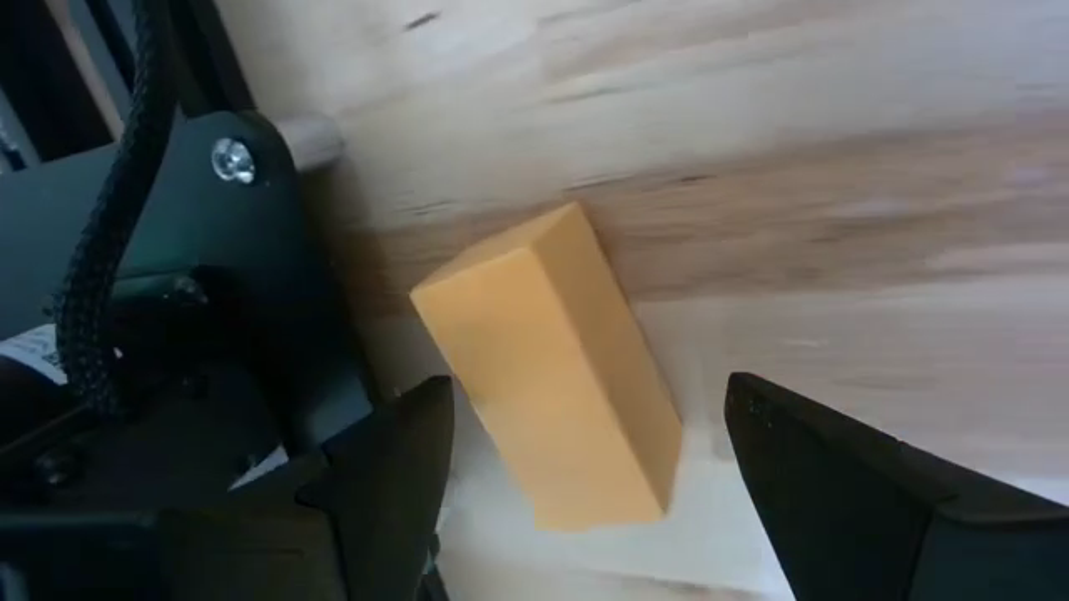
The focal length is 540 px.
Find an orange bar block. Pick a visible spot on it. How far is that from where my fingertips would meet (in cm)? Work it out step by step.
Where the fingertips would meet: pixel (590, 401), depth ≈ 11.0 cm
Orange bar block: pixel (552, 384), depth ≈ 10.1 cm
Ahead = object depth − fingertip depth = 10.1 − 11.0 = -0.9 cm
Right of the fingertips ≈ -0.8 cm
Down from the fingertips ≈ -0.5 cm
Total distance = √(ahead² + right² + down²) = √((-0.9)² + (-0.8)² + (-0.5)²) = 1.3 cm
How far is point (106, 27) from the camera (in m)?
0.13
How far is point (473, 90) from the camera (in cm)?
11.3
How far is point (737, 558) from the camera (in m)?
0.14
